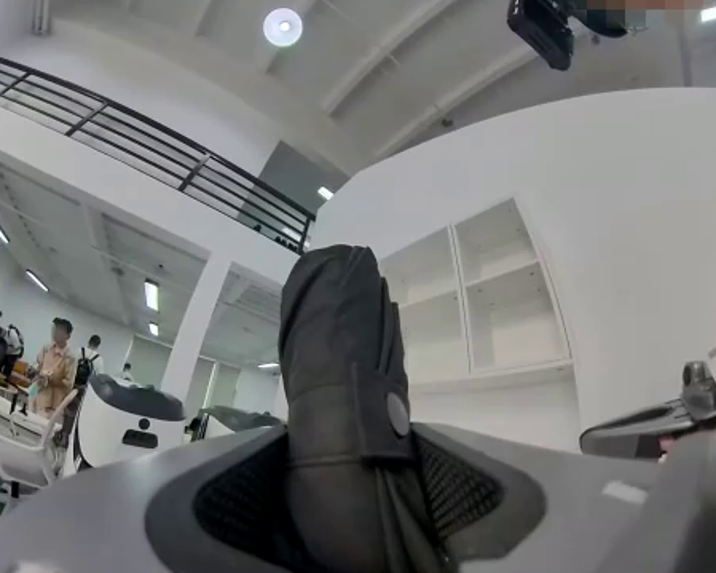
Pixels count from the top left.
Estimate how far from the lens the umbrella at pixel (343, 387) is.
Roughly 9.3 cm
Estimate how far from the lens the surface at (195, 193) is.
Roughly 233.8 cm
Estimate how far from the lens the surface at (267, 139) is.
Roughly 346.9 cm
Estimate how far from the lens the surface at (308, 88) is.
Roughly 378.4 cm
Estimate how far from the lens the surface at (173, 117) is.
Roughly 239.9 cm
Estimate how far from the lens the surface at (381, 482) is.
Roughly 7.6 cm
